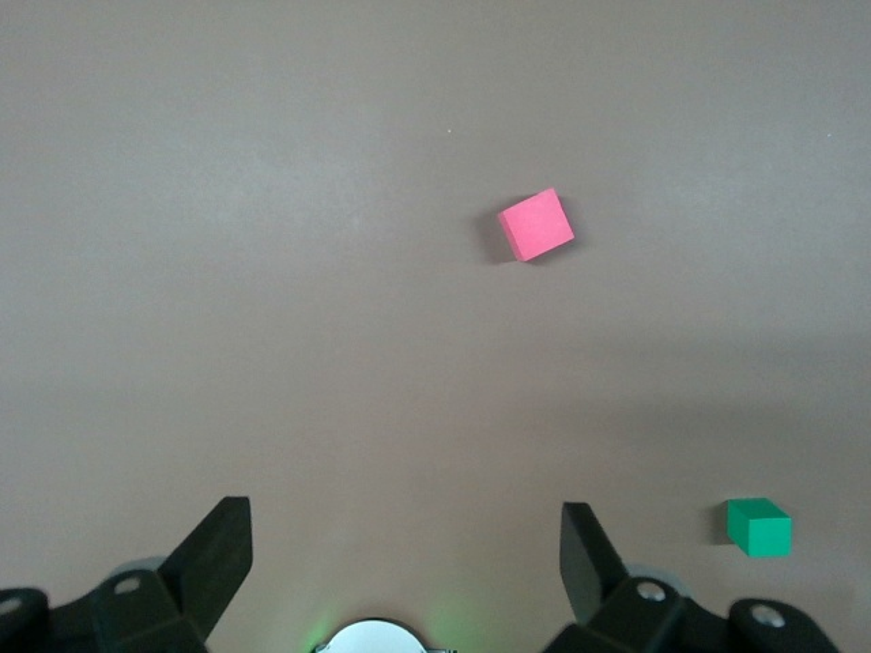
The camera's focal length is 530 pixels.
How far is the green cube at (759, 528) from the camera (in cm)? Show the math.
Physical size ≈ 7.0 cm
Opposite edges: (759, 498), (759, 557)
Size in pixels = 557 − 498 = 59 px
Depth = focal length × physical size / size in pixels = 530 × 7.0 / 59 = 62.9 cm
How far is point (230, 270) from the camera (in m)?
0.64
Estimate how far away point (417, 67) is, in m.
0.60
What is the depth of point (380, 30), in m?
0.59
